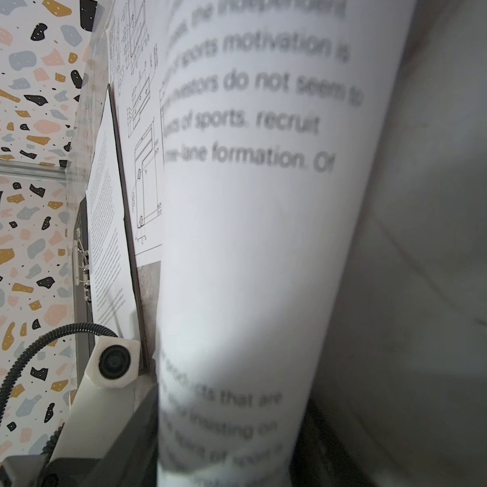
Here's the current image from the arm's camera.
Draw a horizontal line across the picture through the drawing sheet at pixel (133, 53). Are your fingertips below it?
yes
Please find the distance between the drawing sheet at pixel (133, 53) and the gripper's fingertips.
285 mm
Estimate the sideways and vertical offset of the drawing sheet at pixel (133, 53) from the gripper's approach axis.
left 85 mm, up 120 mm
